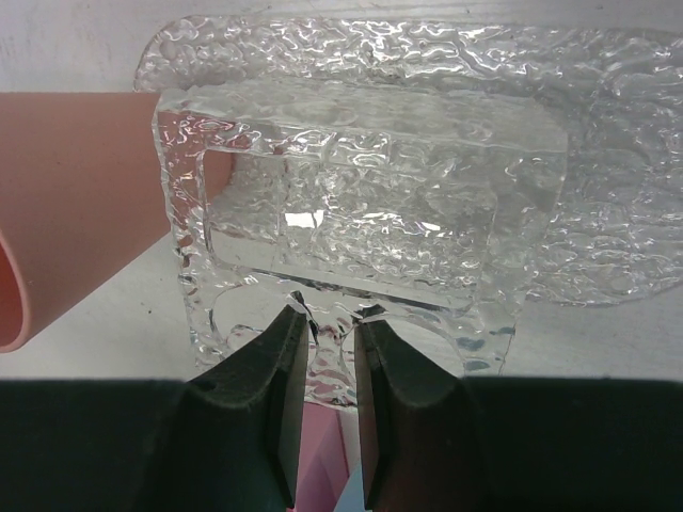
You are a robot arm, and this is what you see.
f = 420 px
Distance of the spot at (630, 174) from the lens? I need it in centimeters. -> 16.7
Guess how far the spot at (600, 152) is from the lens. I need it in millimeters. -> 167
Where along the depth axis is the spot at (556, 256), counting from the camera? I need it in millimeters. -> 193
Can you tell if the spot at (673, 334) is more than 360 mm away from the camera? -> No
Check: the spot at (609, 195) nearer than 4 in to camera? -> No
